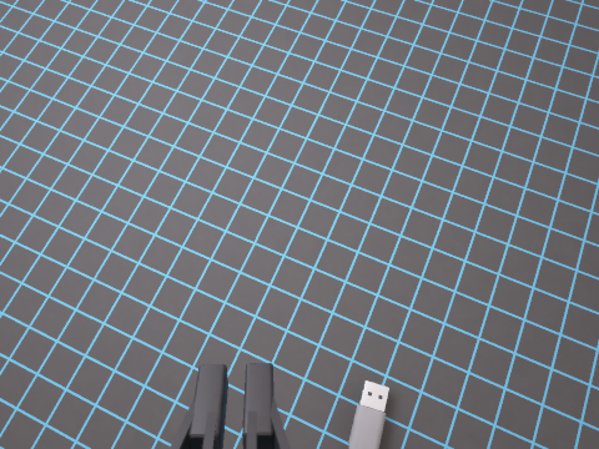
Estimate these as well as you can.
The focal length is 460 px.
Question: Distance of the surface at [555, 114] from the lens?
[A] 11 inches
[B] 5 inches
[C] 24 inches
Answer: [A]

Question: Is the USB stick at [370, 417] nearer the camera than the surface at [169, 154] is?
[A] No
[B] Yes
Answer: [B]

Question: How far away does the surface at [569, 368] sit from the point where this was shot?
[A] 5 inches
[B] 13 inches
[C] 9 inches
[D] 7 inches
Answer: [C]

Question: Estimate how far from the lens the surface at [281, 33] is.
[A] 22 inches
[B] 12 inches
Answer: [B]

Question: What distance is there between the surface at [281, 33] and the USB stick at [370, 417]?
[A] 10 inches
[B] 17 inches
Answer: [A]

Question: Does the surface at [483, 135] or the surface at [240, 378] sit farther from the camera?
[A] the surface at [240, 378]
[B] the surface at [483, 135]
Answer: [B]

Question: Is the surface at [216, 24] less than 20 inches away from where the picture was taken?
[A] No
[B] Yes
Answer: [B]

